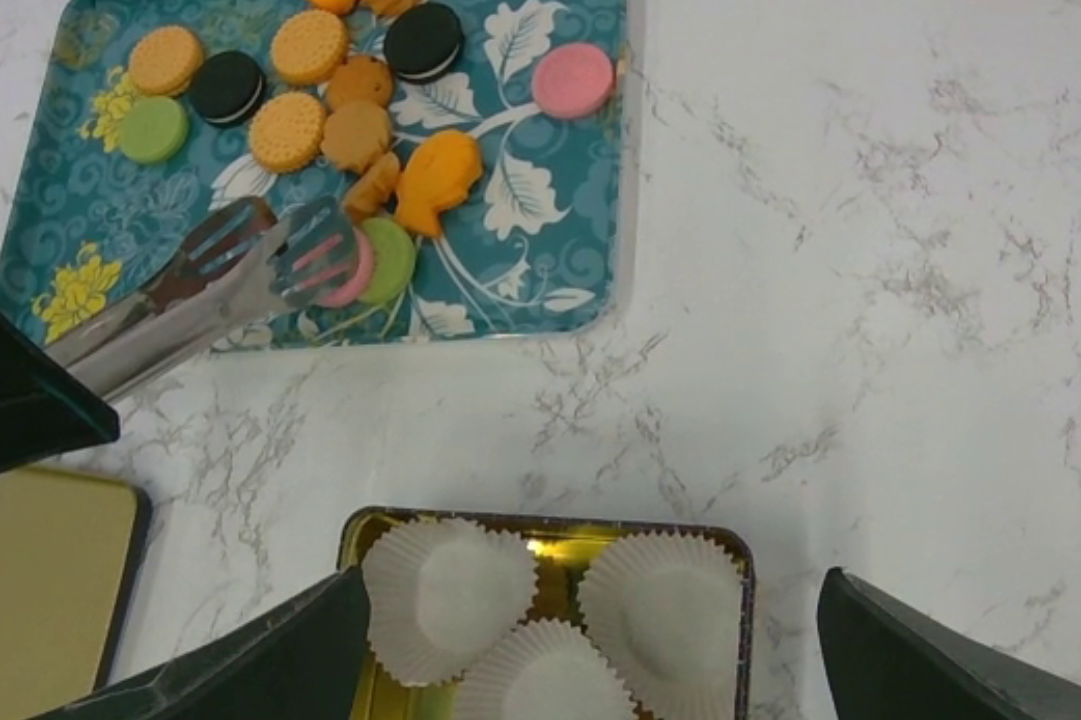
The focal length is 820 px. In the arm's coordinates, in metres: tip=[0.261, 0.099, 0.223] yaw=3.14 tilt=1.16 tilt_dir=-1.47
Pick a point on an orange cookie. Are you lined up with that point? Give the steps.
Orange cookie: at (291, 121)
Where the gripper would land if lowered vertically: (706, 664)
Gap right in the image ≈ -0.216 m
Gap up in the image ≈ 0.302 m
Image right, in the arm's axes = (cos(yaw), sin(yaw)) = (cos(3.14), sin(3.14)) = (-1.000, 0.002)
Image up, in the arm's axes = (-sin(yaw), cos(yaw)) = (-0.002, -1.000)
Move = gap right × image right + gap up × image up = -0.216 × (-1.000, 0.002) + 0.302 × (-0.002, -1.000) = (0.215, -0.302) m
New position = tip + move = (0.261, 0.099) + (0.215, -0.302) = (0.476, -0.203) m
Length of the move = √(0.215² + (-0.302)²) = 0.371 m
Lined up (within 0.02 m)? 0.371 ≥ 0.02, so no
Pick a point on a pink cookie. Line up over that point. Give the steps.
Pink cookie: at (575, 75)
Where the gripper would land if lowered vertically: (706, 664)
Gap right in the image ≈ -0.053 m
Gap up in the image ≈ 0.303 m
Image right, in the arm's axes = (cos(yaw), sin(yaw)) = (cos(3.14), sin(3.14)) = (-1.000, 0.002)
Image up, in the arm's axes = (-sin(yaw), cos(yaw)) = (-0.002, -1.000)
Move = gap right × image right + gap up × image up = -0.053 × (-1.000, 0.002) + 0.303 × (-0.002, -1.000) = (0.052, -0.303) m
New position = tip + move = (0.261, 0.099) + (0.052, -0.303) = (0.313, -0.204) m
Length of the move = √(0.052² + (-0.303)²) = 0.307 m
Lined up already (within 0.02 m)? 0.307 ≥ 0.02, so no
